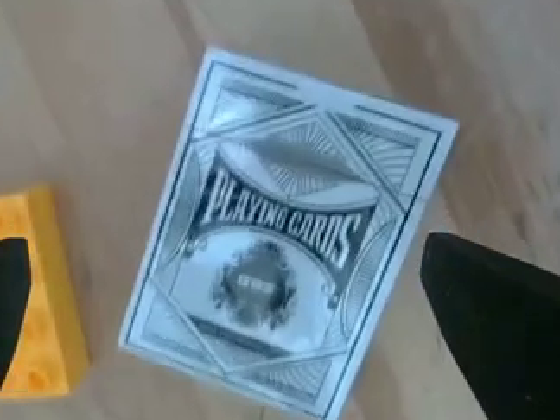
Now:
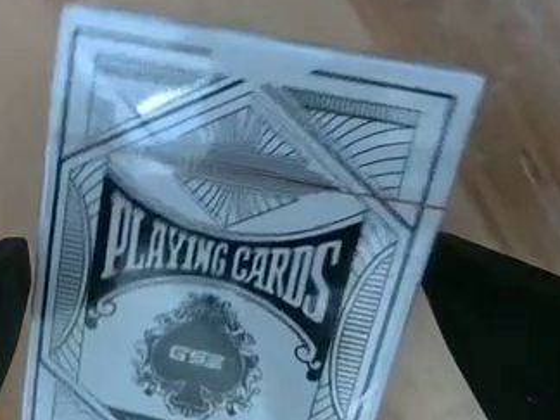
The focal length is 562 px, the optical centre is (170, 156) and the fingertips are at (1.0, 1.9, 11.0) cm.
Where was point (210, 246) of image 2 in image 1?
[276, 209]
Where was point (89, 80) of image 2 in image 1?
[216, 93]
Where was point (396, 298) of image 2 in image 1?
[392, 256]
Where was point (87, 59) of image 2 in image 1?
[217, 80]
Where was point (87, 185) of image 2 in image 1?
[203, 160]
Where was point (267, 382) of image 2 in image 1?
[300, 307]
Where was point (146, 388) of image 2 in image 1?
[217, 303]
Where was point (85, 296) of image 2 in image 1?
[188, 234]
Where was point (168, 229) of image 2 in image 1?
[251, 194]
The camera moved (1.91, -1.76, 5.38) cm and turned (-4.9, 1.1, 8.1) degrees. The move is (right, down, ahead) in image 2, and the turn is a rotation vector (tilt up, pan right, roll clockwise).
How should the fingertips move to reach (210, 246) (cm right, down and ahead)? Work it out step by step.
Match in image 1: (276, 209)
Lens distortion: small
Without the rotation = (276, 209) rotated by (4.9, -1.1, -8.1) degrees = (268, 146)
Parallax in y = 146 − 246 = -100 px
Pixels from centre = 146 − 156 = -10 px
Depth = (focal length × move down − pixels from centre × move ahead) / parallax = (562 × (-1.76) − (-10) × 5.38) / (-100) = (-989.12 − (-53.8)) / (-100) = -935.32 / (-100) = 9.4 cm
Right of the camera = (x − centre x) × depth / focal length = (210 − 170) × 9.4 / 562 = 0.7 cm
Down from the camera = (y − centre y) × depth / focal length = (246 − 156) × 9.4 / 562 = 1.5 cm
Offset = (right, down, depth) − fingertips = (0.7, 1.5, 9.4) − (1.0, 1.9, 11.0) = (-0.3, -0.4, -1.6) cm
Between the fingers? yes
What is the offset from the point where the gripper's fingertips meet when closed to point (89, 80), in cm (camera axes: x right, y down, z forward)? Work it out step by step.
Match in image 1: (216, 93)
Lens distortion: small
Without the rotation = (216, 93) rotated by (4.9, -1.1, -8.1) degrees = (193, 39)
Parallax in x = 193 − 89 = 104 px
Pixels from centre = 193 − 170 = 23 px
Depth = (focal length × move right − pixels from centre × move ahead) / parallax = (562 × 1.91 − 23 × 5.38) / 104 = (1073.42 − 123.74) / 104 = 949.68 / 104 = 9.1 cm
Right of the camera = (x − centre x) × depth / focal length = (89 − 170) × 9.1 / 562 = -1.3 cm
Down from the camera = (y − centre y) × depth / focal length = (80 − 156) × 9.1 / 562 = -1.2 cm
Offset = (right, down, depth) − fingertips = (-1.3, -1.2, 9.1) − (1.0, 1.9, 11.0) = (-2.3, -3.1, -1.9) cm
Between the fingers? no
